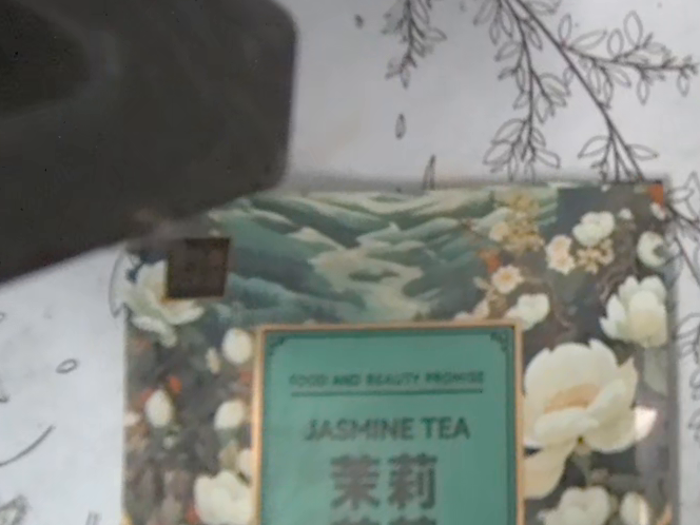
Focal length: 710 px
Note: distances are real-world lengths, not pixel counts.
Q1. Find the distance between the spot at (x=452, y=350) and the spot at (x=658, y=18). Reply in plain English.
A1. The distance is about 0.058 m.

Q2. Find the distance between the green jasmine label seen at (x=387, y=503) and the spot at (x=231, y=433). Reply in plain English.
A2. The distance is about 0.026 m.

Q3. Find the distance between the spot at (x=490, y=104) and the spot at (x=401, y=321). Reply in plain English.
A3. The distance is about 0.035 m.

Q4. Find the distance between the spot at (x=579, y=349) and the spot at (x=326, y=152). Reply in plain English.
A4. The distance is about 0.051 m.

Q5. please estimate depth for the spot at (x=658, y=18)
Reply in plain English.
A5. Roughly 0.103 m from the viewpoint.

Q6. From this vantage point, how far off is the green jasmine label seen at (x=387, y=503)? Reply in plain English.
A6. 0.107 m or so.

